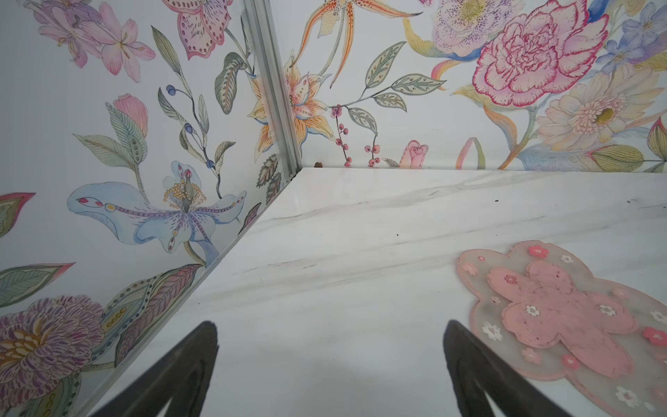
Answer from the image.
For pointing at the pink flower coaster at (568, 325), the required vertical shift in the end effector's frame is down.
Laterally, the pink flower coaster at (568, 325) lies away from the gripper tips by 19.6 cm to the right.
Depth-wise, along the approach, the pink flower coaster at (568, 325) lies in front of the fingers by 6.5 cm.
